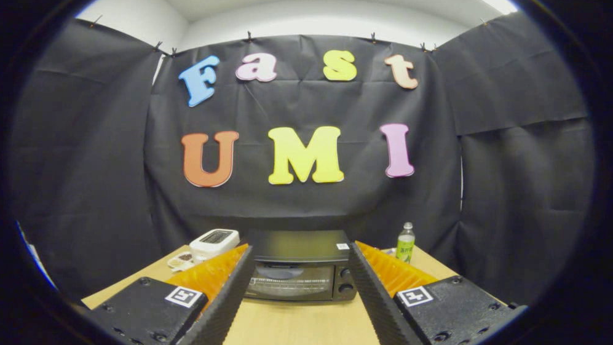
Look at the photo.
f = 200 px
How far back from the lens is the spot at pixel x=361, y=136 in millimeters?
961 mm
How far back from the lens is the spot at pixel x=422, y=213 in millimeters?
916 mm
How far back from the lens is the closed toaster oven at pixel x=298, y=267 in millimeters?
417 mm
